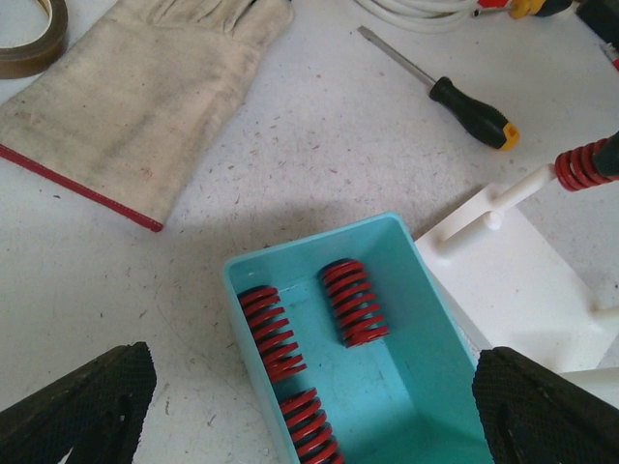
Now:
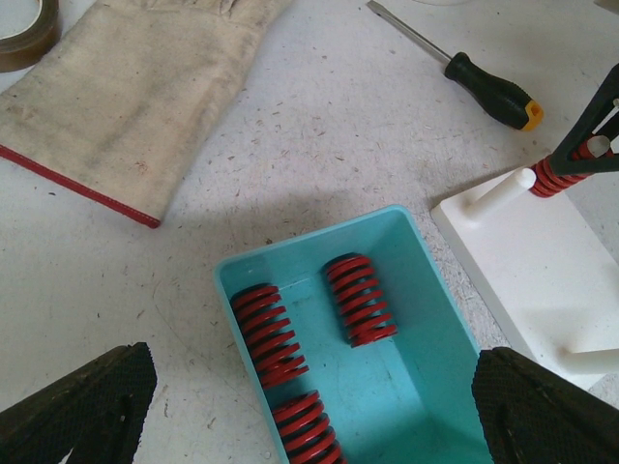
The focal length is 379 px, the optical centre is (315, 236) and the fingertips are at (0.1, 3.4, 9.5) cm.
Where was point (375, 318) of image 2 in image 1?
[368, 320]
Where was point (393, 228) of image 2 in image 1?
[386, 234]
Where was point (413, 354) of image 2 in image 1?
[404, 355]
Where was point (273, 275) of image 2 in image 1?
[272, 277]
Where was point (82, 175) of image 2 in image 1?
[89, 179]
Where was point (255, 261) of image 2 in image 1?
[257, 263]
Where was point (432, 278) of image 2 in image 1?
[424, 282]
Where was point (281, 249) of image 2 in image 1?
[282, 252]
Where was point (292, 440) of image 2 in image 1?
[293, 433]
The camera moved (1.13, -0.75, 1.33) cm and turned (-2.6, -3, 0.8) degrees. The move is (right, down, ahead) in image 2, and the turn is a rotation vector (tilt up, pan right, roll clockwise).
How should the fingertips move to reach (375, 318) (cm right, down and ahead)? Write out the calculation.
Match in image 1: (368, 320)
Lens distortion: small
Without the rotation = (368, 320) rotated by (2.6, 3, -0.8) degrees = (389, 302)
Shift in y = 302 - 318 = -16 px
Pixels from centre = 302 - 236 = 66 px
Depth = (focal length × move down - pixels from centre × move ahead) / shift = (379 × (-0.75) - 66 × 1.33) / (-16) = (-284.25 - 87.78) / (-16) = -372.03 / (-16) = 23.3 cm
Right of the camera = (x - centre x) × depth / focal length = (375 - 315) × 23.3 / 379 = 3.7 cm
Down from the camera = (y - centre y) × depth / focal length = (318 - 236) × 23.3 / 379 = 5.0 cm
From the fingertips = (right, down, depth) - fingertips = (3.7, 5.0, 23.3) - (0.1, 3.4, 9.5) = (3.6, 1.6, 13.8) cm
Would the fingertips close on that exact spot? no
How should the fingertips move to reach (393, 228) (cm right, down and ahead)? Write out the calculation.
Match in image 1: (386, 234)
Lens distortion: small
Without the rotation = (386, 234) rotated by (2.6, 3, -0.8) degrees = (407, 216)
Shift in x = 407 - 393 = 14 px
Pixels from centre = 407 - 315 = 92 px
Depth = (focal length × move right - pixels from centre × move ahead) / shift = (379 × 1.13 - 92 × 1.33) / 14 = (428.27 - 122.36) / 14 = 305.91 / 14 = 21.9 cm
Right of the camera = (x - centre x) × depth / focal length = (393 - 315) × 21.9 / 379 = 4.5 cm
Down from the camera = (y - centre y) × depth / focal length = (228 - 236) × 21.9 / 379 = -0.5 cm
From the fingertips = (right, down, depth) - fingertips = (4.5, -0.5, 21.9) - (0.1, 3.4, 9.5) = (4.4, -3.9, 12.4) cm
Would the fingertips close on that exact spot? no
